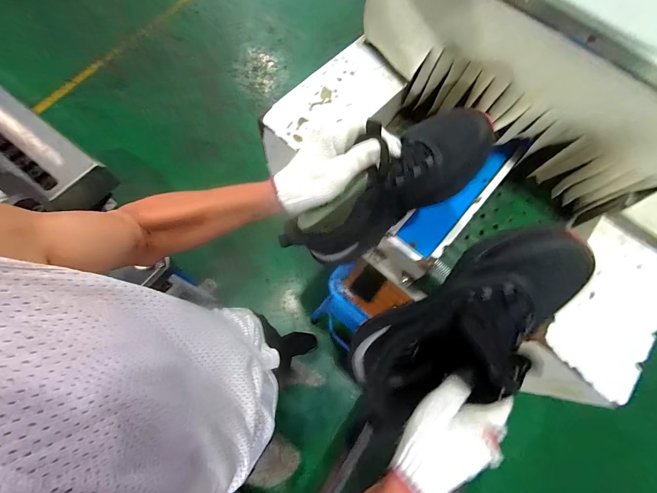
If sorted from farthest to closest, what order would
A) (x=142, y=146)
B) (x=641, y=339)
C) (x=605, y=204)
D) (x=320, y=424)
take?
(x=142, y=146), (x=320, y=424), (x=605, y=204), (x=641, y=339)

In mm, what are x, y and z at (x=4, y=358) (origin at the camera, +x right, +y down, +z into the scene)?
(-184, 63, 170)

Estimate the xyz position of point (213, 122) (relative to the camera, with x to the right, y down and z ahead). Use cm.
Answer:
(-68.7, -73.9, 178.6)

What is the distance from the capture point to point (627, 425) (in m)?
1.73

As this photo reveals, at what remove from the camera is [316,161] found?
1.110 ft

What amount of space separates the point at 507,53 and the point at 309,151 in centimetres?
38.0

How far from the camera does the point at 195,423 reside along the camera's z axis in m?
0.31

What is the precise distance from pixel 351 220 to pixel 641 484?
7.685 ft

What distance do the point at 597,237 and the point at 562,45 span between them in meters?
0.30

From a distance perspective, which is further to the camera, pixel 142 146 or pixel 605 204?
pixel 142 146

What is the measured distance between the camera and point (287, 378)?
1344 mm

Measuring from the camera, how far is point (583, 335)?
1.468 feet

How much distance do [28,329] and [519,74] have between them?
66.0 cm

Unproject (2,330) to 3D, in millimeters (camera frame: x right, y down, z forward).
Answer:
(-189, 49, 174)

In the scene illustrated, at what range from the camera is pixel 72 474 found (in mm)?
175

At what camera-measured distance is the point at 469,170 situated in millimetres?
404

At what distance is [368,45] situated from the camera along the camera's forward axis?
61.9 cm

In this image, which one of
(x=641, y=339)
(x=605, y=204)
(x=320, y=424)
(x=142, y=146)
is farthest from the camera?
(x=142, y=146)

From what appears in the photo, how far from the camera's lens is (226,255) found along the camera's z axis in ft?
4.85

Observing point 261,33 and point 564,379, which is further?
point 261,33

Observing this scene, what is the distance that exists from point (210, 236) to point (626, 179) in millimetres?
661

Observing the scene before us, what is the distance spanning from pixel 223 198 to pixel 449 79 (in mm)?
491

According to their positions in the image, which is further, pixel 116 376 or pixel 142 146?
pixel 142 146
